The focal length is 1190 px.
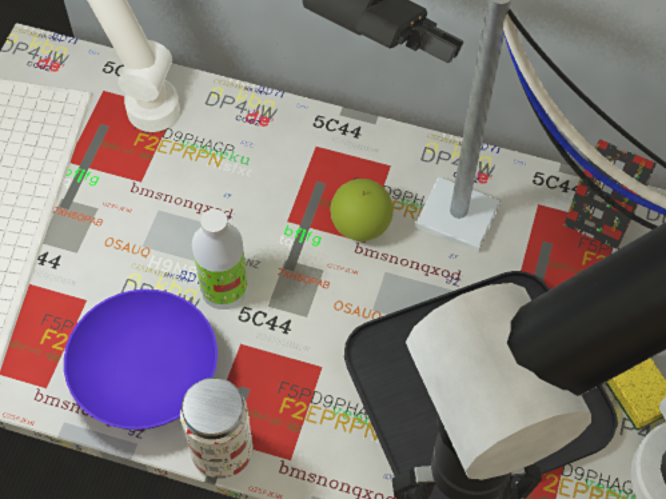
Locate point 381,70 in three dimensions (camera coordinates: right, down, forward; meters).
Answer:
(0.072, -0.270, 1.798)

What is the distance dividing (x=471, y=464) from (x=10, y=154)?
37.89 inches

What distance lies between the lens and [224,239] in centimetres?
138.4

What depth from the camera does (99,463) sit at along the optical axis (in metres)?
2.242

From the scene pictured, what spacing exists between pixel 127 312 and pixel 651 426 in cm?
65.1

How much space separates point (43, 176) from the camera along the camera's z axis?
1576mm

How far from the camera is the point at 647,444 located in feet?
4.527

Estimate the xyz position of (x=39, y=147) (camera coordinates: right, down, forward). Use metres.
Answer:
(-0.392, -0.136, 1.602)

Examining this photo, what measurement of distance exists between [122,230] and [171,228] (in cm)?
6.4

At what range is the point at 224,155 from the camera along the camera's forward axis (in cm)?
161.6

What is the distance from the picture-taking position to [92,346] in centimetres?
145.3

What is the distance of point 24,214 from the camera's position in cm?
154.8

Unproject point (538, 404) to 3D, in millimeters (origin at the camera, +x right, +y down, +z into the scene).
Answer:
(141, 107, 817)

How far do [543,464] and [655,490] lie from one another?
0.131 meters

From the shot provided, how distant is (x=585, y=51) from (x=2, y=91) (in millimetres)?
799

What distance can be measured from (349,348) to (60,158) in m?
0.469

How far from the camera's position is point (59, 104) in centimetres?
163.4

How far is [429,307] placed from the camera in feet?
4.926
